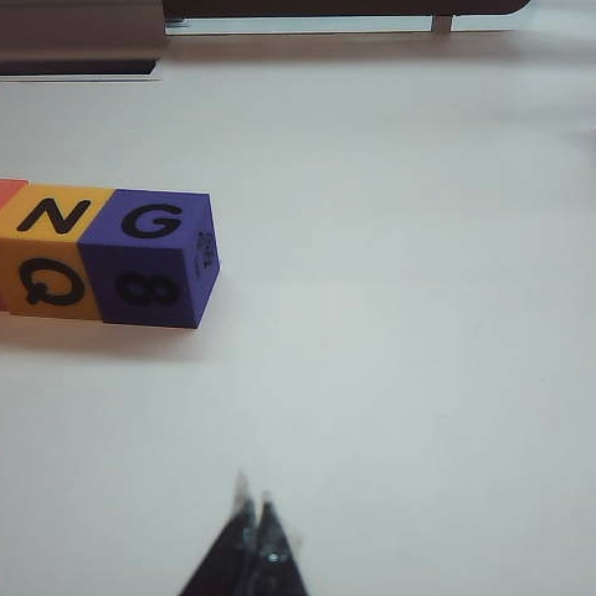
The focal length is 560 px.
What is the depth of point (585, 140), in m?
0.46
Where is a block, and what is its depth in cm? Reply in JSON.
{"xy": [148, 248], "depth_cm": 26.5}
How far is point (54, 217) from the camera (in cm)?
28.3
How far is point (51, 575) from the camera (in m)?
0.20
